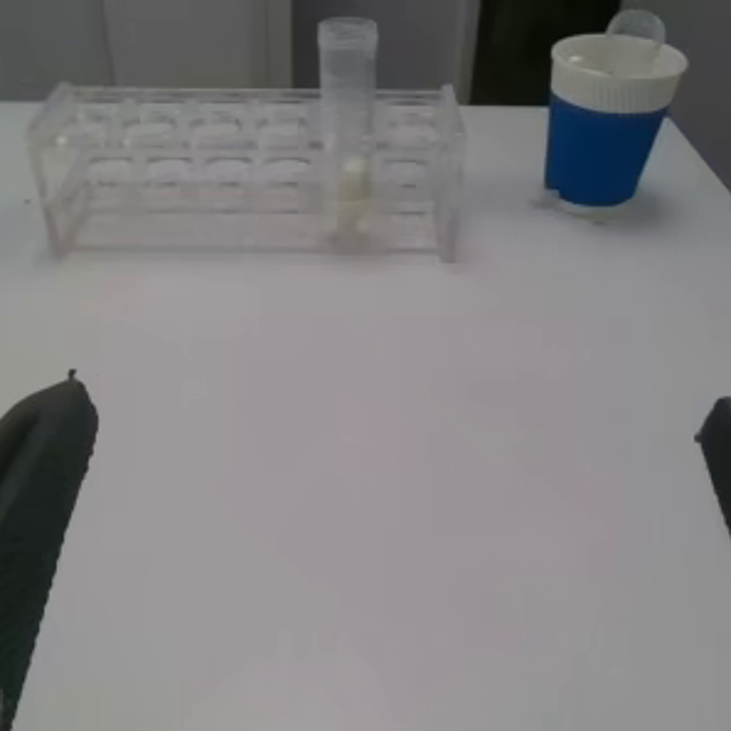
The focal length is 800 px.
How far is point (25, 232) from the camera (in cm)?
49.2
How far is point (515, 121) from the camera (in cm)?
62.1
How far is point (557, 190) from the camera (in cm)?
51.5
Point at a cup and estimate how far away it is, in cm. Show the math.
Pixel: (609, 107)
Edges: (550, 120), (658, 126)
Span in the image = √((658 − 550)² + (126 − 120)²) = 108 px
True span ≈ 6.3 cm
Depth = focal length × true span ÷ span in the image = 800 × 6.3 ÷ 108 = 46.7 cm
